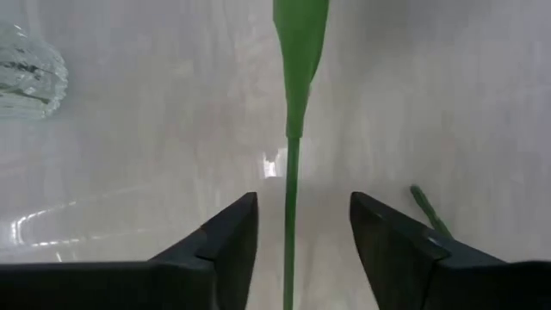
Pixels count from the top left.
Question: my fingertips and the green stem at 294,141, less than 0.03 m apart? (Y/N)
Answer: N.

